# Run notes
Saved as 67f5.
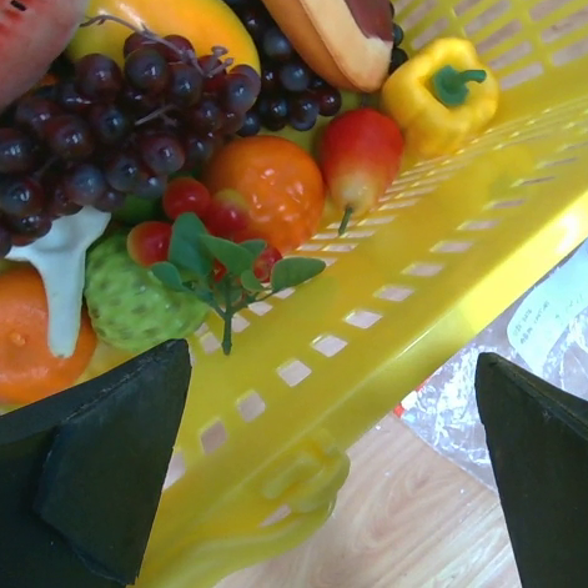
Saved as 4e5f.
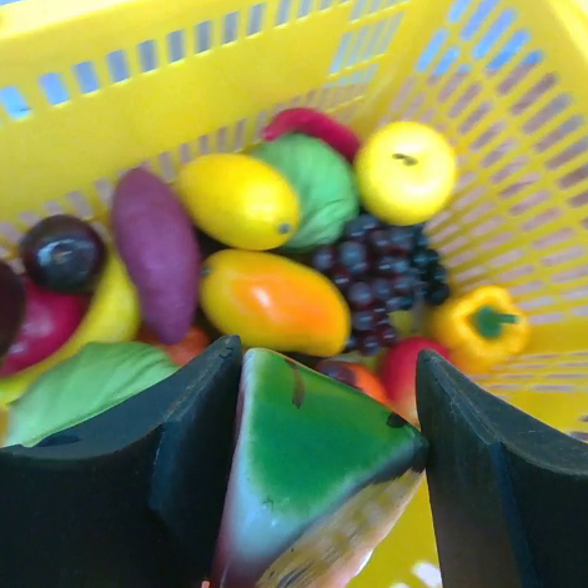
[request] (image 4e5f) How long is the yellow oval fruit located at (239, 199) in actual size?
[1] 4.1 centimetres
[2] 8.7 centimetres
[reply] 2
